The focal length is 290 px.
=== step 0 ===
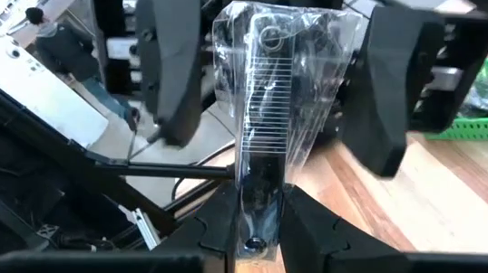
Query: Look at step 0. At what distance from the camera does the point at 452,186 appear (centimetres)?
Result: 39.3 cm
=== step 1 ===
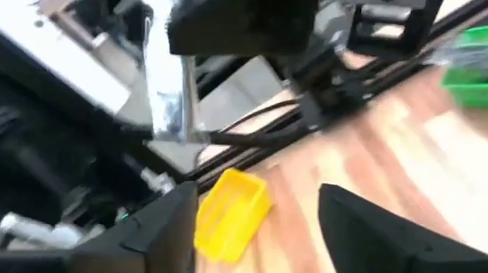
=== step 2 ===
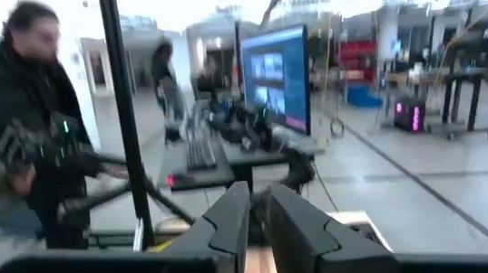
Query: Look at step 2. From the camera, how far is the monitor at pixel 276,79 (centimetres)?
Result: 131.1 cm
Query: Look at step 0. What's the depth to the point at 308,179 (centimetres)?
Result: 53.4 cm
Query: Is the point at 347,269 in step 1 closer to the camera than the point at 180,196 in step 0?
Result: Yep
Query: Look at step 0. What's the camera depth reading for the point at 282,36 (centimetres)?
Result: 8.3 cm
